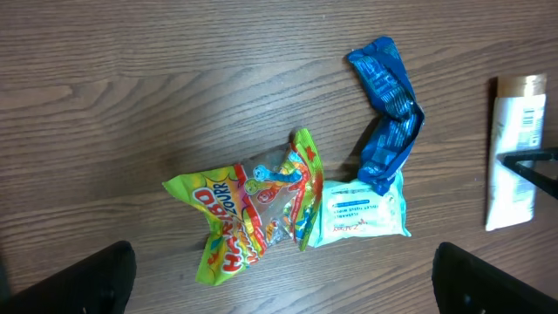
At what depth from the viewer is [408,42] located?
351mm

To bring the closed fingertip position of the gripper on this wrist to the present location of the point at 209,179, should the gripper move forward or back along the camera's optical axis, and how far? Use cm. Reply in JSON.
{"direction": "forward", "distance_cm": 18.8}

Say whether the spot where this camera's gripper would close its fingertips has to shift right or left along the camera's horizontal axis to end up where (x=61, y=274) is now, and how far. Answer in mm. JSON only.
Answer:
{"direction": "left", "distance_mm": 54}

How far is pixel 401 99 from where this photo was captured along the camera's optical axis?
320 millimetres

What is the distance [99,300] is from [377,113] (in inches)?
13.33

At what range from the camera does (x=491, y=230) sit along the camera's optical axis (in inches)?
16.22

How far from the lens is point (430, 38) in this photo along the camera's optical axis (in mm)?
356

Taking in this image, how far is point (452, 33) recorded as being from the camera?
1.184ft

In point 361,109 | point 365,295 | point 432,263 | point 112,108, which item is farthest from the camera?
point 365,295

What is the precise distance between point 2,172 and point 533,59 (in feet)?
2.160

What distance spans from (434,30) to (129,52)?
1.188 feet

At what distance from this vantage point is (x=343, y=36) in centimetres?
33.4

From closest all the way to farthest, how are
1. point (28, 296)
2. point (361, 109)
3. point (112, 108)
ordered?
point (28, 296) < point (112, 108) < point (361, 109)

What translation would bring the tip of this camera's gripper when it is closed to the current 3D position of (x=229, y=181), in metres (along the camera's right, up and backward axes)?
(-0.050, 0.010, -0.190)

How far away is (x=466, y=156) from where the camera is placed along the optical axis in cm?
38.8

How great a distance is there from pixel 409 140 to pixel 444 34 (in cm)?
15.4

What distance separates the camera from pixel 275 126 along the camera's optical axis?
33.2 cm

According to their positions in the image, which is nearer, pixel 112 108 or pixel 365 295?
pixel 112 108

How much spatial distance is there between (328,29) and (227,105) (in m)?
0.147

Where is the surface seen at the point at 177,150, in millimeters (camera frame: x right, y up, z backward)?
(-115, 8, -314)

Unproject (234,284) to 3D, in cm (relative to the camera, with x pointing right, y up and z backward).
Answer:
(-5.7, -15.6, -34.7)

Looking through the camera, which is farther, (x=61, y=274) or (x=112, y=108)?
(x=112, y=108)

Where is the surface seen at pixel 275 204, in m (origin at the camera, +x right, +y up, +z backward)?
(-0.005, -0.049, -0.296)

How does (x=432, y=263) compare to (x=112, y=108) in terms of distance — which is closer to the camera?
(x=432, y=263)

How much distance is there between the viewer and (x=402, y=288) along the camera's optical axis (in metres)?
0.396

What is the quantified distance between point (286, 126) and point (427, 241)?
259 mm

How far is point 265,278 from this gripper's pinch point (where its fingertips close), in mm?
285
